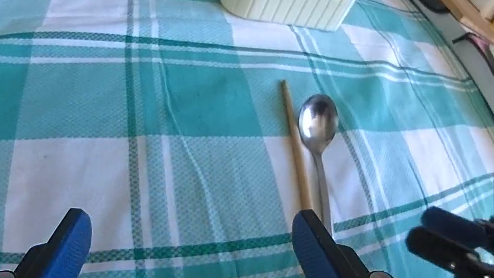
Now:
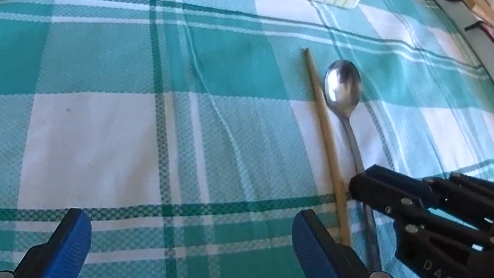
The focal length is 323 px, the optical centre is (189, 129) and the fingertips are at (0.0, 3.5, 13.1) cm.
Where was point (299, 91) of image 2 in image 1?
[273, 126]
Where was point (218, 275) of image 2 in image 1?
out of view
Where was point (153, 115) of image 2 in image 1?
[127, 160]
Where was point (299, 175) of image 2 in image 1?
[269, 213]
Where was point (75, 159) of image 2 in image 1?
[53, 205]
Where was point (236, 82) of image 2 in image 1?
[209, 121]
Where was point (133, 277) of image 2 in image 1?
out of view
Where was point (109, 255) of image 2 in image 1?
out of view
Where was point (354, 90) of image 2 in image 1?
[328, 125]
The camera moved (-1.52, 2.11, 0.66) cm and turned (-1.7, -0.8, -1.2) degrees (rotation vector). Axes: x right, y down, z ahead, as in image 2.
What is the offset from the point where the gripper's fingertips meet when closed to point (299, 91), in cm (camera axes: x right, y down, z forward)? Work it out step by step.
Same point in image 1: (273, 126)
Lens distortion: too large to triangulate
Depth by eye ~ 23.6 cm
Right of the camera ~ 8.4 cm
Down from the camera ~ -2.9 cm
Offset = (right, down, depth) - fingertips = (8.4, -2.9, 23.6) - (0.0, 3.5, 13.1) = (8.4, -6.4, 10.5) cm
Between the fingers? no
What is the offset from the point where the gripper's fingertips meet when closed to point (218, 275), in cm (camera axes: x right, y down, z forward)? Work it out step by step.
Same point in image 1: out of view, so can't triangulate
Depth by eye ~ 15.0 cm
Right of the camera ~ 1.4 cm
Down from the camera ~ 7.3 cm
Offset = (right, down, depth) - fingertips = (1.4, 7.3, 15.0) - (0.0, 3.5, 13.1) = (1.4, 3.8, 1.9) cm
Between the fingers? no
